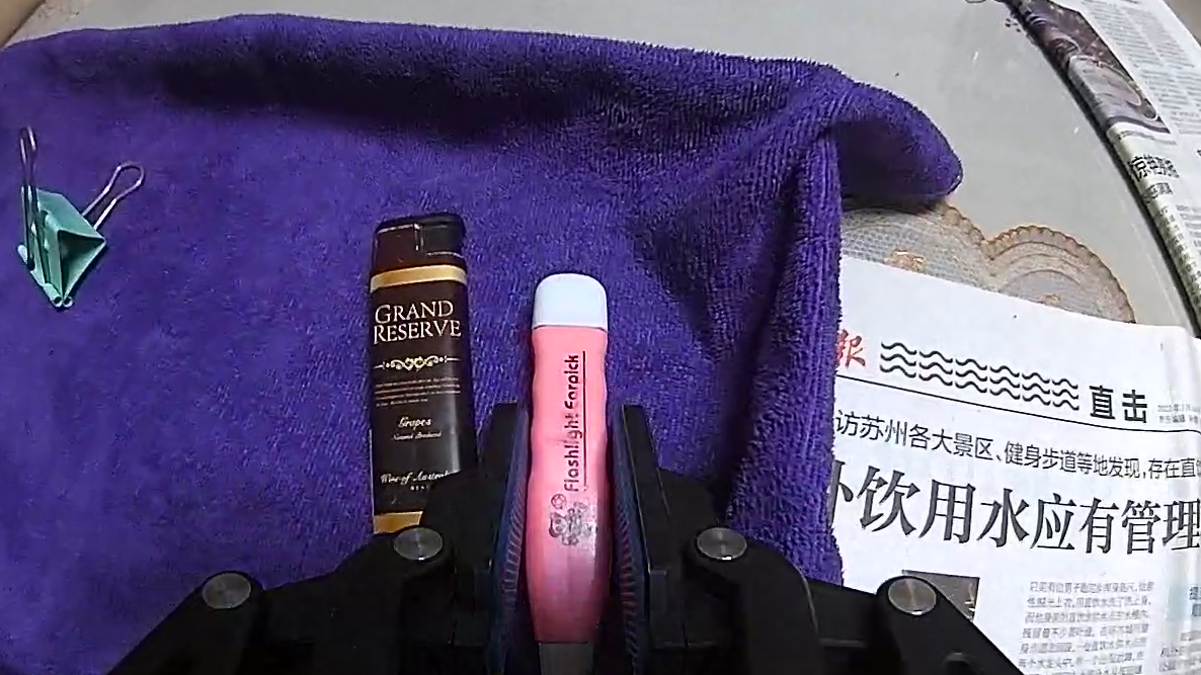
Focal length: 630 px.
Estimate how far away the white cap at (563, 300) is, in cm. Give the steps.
True size ≈ 1.5 cm
Opposite edges: (534, 299), (605, 302)
Apparent size = √((605 − 534)² + (302 − 299)²) = 71 px
Distance = focal length × true size ÷ apparent size = 630 × 1.5 ÷ 71 = 13.3 cm
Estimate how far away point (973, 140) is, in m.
0.18
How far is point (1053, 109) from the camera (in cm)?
18.6
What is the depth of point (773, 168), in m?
0.13
